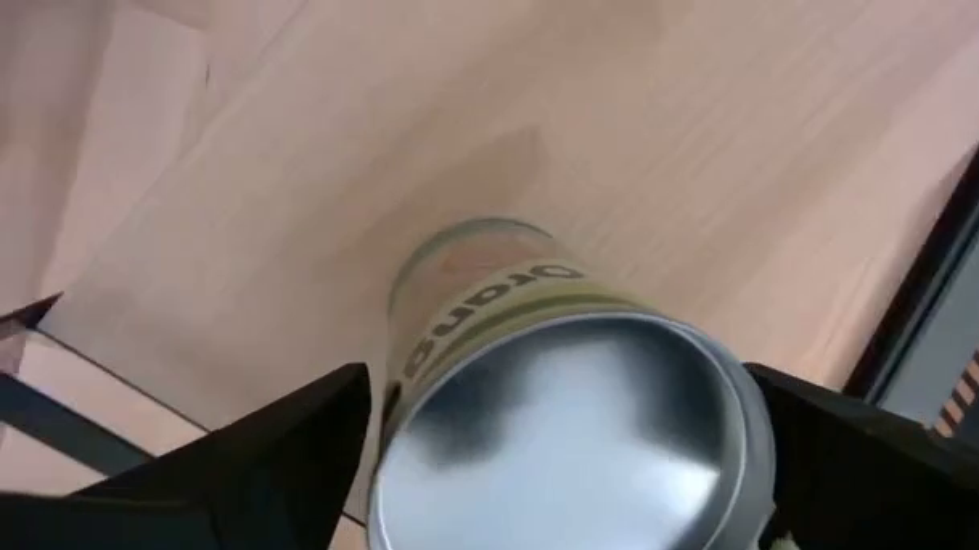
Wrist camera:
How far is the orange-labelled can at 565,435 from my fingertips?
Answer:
Something like 1.5cm.
